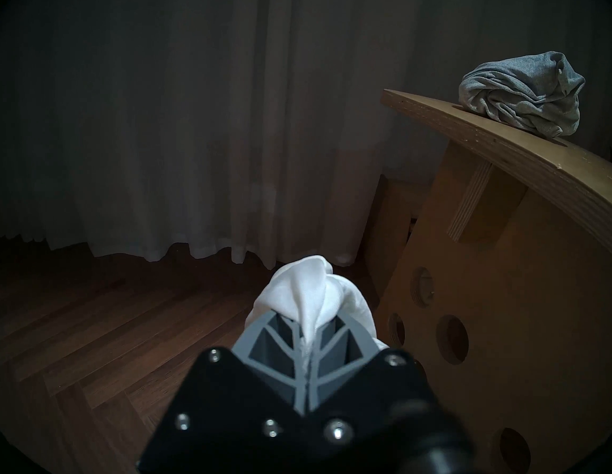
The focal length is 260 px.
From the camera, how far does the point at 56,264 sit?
3.031 feet

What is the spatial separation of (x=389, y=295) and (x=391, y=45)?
2.481 ft

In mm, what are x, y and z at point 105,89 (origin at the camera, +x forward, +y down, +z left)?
(671, -450, 619)

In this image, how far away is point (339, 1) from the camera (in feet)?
2.08

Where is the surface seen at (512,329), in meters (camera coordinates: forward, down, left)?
(0.202, 0.083, -0.183)

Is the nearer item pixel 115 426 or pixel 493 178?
pixel 493 178

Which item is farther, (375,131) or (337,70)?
(375,131)

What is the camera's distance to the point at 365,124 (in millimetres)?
864

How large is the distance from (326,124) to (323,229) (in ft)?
1.42

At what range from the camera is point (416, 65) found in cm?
78.4

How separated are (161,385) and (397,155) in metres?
1.11

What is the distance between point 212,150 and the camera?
861 mm

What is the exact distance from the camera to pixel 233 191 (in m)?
0.93

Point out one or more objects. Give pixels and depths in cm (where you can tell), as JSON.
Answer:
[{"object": "white garment", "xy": [307, 293]}, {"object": "crumpled grey knit garment", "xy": [524, 94], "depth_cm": 21.1}]

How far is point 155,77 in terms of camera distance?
702 millimetres

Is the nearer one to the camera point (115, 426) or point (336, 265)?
point (115, 426)

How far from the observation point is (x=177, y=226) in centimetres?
104.9

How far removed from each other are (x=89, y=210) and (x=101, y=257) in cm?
22.2
